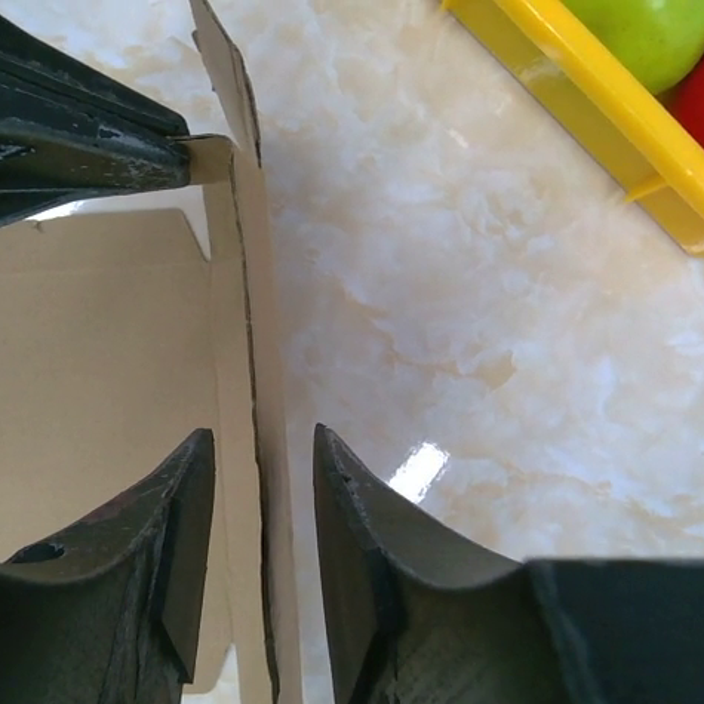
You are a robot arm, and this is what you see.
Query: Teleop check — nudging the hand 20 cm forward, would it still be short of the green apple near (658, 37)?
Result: No
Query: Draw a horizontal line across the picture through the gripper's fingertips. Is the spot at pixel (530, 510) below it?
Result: Yes
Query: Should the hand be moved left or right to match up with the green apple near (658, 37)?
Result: right
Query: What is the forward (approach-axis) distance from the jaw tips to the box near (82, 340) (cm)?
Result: 11.5
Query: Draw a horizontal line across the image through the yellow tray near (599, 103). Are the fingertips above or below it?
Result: Below
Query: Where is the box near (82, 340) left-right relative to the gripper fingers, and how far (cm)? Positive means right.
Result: -9.5
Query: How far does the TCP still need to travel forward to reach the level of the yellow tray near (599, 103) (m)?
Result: 0.142
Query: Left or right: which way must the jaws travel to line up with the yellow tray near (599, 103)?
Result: right
